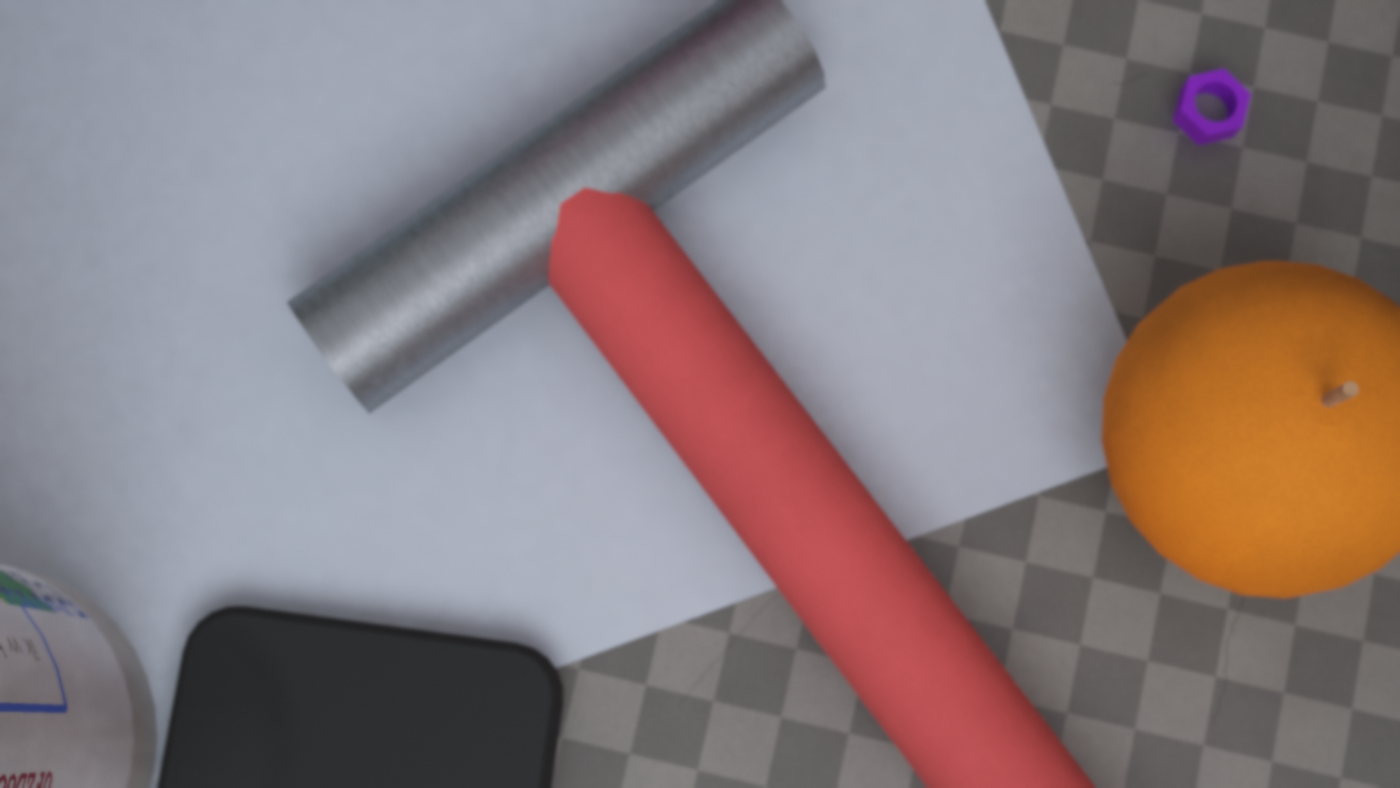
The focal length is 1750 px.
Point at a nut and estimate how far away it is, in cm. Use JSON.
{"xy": [1220, 89], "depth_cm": 35.8}
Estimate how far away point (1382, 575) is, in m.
0.34
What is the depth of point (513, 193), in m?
0.33
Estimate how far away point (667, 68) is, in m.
0.34
